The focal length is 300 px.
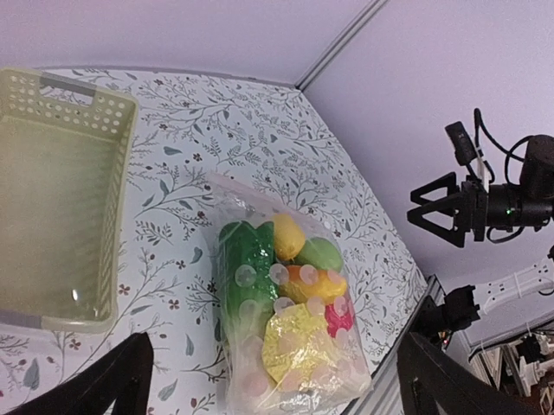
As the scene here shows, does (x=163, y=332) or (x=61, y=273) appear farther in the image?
(x=163, y=332)

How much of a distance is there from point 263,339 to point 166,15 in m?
0.556

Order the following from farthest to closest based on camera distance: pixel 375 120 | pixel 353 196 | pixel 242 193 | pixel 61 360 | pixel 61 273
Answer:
pixel 375 120, pixel 353 196, pixel 242 193, pixel 61 273, pixel 61 360

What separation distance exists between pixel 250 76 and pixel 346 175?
0.380 meters

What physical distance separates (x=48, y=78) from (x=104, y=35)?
0.198 meters

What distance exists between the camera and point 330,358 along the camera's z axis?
0.995 ft

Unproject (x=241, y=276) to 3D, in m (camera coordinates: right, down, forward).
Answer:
(-0.037, 0.082, 0.325)

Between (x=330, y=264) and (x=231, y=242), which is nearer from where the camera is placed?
(x=231, y=242)

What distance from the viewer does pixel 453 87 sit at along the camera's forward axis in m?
0.638

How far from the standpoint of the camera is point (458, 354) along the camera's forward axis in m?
0.644

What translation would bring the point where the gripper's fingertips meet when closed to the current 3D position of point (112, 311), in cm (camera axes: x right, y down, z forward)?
(-13.4, 3.8, 11.4)

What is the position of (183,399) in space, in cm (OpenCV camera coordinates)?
(-10.0, 21.7, 26.7)

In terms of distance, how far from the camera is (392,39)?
0.715m

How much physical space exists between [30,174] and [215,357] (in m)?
0.326

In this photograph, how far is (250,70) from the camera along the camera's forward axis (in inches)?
29.26

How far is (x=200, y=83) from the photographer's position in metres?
0.595

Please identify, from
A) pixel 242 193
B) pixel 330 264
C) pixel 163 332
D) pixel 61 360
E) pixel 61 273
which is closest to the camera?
pixel 61 360

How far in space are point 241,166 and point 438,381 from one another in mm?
492

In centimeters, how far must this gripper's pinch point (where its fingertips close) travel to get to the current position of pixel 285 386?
21.9

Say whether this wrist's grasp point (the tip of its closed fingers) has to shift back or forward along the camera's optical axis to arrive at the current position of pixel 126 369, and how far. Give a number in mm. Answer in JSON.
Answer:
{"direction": "back", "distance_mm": 19}

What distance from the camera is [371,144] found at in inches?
32.77

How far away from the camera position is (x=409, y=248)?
81.2 centimetres

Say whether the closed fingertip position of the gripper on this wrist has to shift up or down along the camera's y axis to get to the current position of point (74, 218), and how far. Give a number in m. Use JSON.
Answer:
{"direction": "up", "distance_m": 0.034}

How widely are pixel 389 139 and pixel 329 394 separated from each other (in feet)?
2.300

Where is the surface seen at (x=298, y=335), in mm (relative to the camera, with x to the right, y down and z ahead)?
(26, 142, 294)

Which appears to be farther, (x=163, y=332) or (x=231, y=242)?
(x=231, y=242)

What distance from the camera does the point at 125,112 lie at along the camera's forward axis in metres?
0.353
